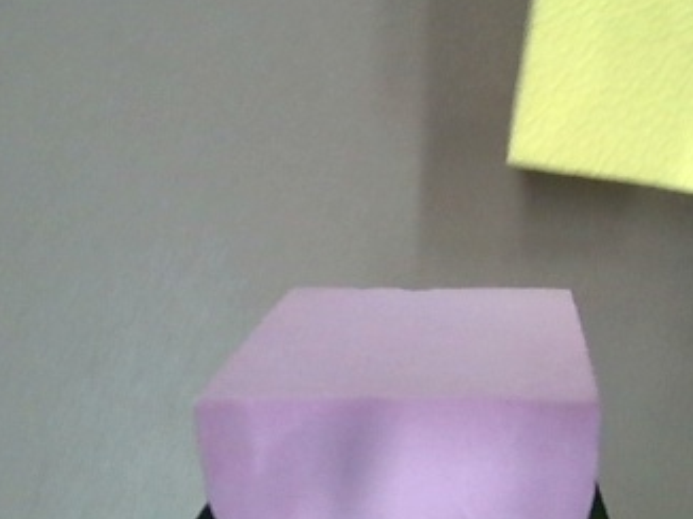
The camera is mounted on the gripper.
Estimate the distance from the camera to the surface at (26, 373).
Options: 52.7 cm | 29.2 cm
Answer:
29.2 cm
What's the camera's distance to the surface at (196, 224)?
Options: 27.3 cm | 7.0 cm | 13.8 cm
Answer:
27.3 cm
Tell me which of the surface at (322, 35) and the surface at (681, 24) is more distant from the lens.
Options: the surface at (322, 35) | the surface at (681, 24)
Answer:
the surface at (322, 35)
Kindly provide the distance between the surface at (322, 35) and the surface at (196, 224).
Options: 2.9 cm | 7.3 cm | 4.6 cm
Answer:
7.3 cm
